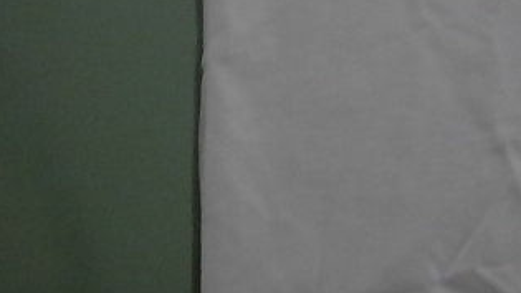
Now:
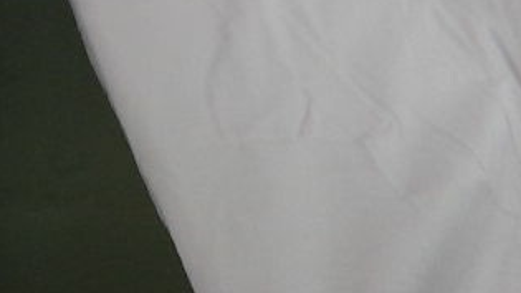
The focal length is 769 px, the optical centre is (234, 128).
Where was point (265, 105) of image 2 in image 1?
out of view
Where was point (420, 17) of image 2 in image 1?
out of view
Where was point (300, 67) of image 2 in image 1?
out of view
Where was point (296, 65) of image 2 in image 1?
out of view
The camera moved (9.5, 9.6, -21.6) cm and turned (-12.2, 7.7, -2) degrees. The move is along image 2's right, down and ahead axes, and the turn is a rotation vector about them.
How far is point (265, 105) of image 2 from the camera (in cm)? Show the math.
In image 1: out of view, so can't triangulate
Estimated depth: about 33.4 cm
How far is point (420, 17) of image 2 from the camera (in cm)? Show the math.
In image 1: out of view, so can't triangulate
Estimated depth: about 38.8 cm
